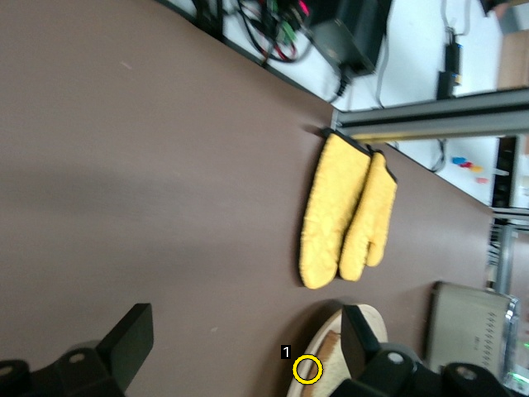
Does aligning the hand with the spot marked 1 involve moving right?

Yes.

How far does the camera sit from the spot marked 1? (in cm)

~44.3 cm.

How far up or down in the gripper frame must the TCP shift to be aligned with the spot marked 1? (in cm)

19.4 cm down.

